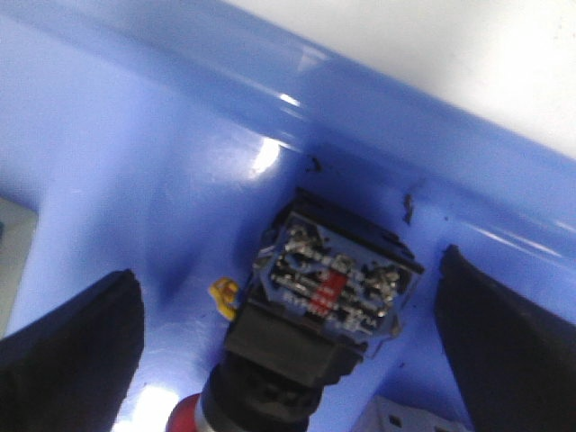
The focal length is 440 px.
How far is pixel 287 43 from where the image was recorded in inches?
3.96

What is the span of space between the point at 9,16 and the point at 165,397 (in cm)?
12.4

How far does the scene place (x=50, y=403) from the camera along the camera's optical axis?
0.071 metres

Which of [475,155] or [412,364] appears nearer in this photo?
[475,155]

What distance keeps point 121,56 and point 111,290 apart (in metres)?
0.065

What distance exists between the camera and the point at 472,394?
0.303ft

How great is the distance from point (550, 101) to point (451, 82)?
0.089 feet

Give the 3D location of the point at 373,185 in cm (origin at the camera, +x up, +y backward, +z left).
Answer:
(0.3, -12.4, -2.4)

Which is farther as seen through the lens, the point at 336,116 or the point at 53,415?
the point at 336,116

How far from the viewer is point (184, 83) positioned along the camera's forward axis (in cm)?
12.2

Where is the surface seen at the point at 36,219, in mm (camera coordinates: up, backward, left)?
(-7, -135, 77)

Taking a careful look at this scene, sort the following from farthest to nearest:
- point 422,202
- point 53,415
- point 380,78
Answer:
point 422,202
point 380,78
point 53,415

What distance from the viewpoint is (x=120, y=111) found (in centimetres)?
12.7

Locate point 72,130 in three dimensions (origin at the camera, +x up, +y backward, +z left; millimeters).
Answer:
(19, -129, 63)

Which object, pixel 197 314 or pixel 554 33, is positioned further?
pixel 197 314

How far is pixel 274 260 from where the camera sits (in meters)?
0.100

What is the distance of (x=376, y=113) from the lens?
0.105 metres

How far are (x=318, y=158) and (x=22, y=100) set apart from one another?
8.7cm

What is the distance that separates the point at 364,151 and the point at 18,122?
0.100 meters

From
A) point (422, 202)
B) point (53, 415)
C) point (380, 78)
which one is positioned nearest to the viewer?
point (53, 415)

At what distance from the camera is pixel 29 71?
12.7cm

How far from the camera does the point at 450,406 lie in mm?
137
